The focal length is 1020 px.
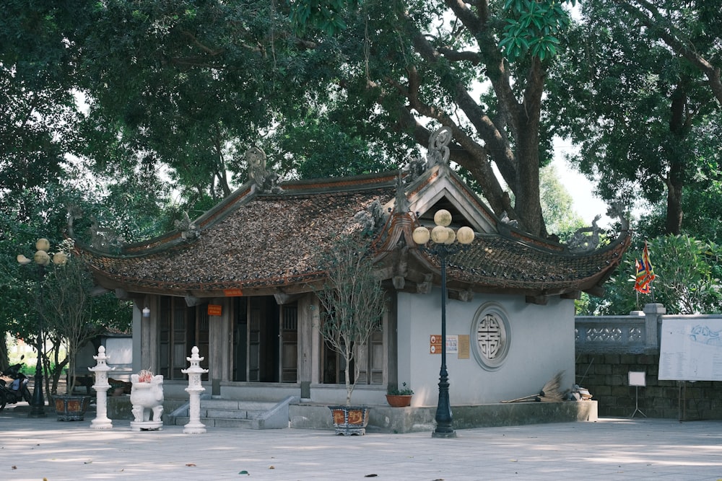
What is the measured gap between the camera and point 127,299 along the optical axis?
22359mm

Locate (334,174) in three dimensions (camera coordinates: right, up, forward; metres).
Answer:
(-0.82, 2.07, 31.83)

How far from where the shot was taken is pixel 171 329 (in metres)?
22.7

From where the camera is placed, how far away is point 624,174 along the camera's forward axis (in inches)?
1265

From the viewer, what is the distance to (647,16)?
88.2 ft

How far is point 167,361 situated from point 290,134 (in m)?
13.8

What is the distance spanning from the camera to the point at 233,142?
39.6 meters

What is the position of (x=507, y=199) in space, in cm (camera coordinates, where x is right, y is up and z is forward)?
(430, 121, 3002)

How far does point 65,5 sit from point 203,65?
373cm

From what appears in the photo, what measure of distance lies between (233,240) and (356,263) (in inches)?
197

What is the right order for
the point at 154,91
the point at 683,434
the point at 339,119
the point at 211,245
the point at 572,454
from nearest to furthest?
1. the point at 572,454
2. the point at 683,434
3. the point at 211,245
4. the point at 154,91
5. the point at 339,119

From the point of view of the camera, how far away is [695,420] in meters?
22.8

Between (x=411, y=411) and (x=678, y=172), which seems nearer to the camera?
(x=411, y=411)

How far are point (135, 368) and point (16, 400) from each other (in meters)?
4.34

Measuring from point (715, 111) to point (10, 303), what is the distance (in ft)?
75.3

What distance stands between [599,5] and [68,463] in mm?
18484

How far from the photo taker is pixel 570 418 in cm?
2202

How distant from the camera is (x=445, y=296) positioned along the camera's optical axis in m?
18.1

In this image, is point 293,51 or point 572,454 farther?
point 293,51

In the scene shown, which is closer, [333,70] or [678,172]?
[333,70]

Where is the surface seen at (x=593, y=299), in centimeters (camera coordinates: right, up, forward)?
(1042, -265, 4569)

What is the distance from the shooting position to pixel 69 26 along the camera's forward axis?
923 inches

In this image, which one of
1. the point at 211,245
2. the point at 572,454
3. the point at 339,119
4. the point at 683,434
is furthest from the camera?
the point at 339,119
